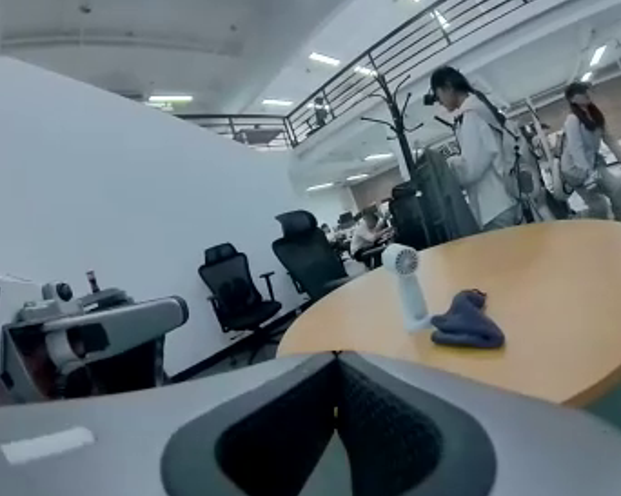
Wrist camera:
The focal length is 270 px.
Q1. Which is further into the scene, point column 369, row 9 or point column 304, row 235?
A1. point column 369, row 9

Q2. Report the depth value at point column 184, row 86. In meters, please.
A2. 5.43 m

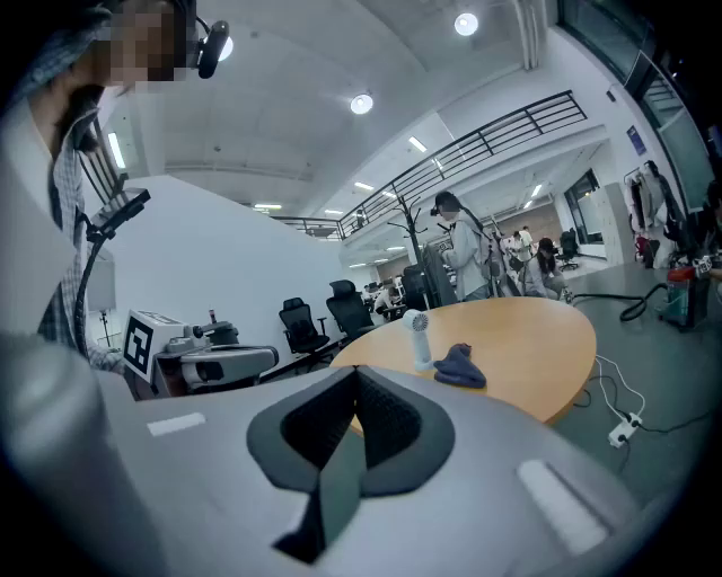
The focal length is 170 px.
Q3. Which is further into the scene, point column 375, row 176 or point column 229, row 212?
A3. point column 375, row 176

Q4. Report the depth value at point column 307, row 298. In meters, please.
A4. 2.90 m

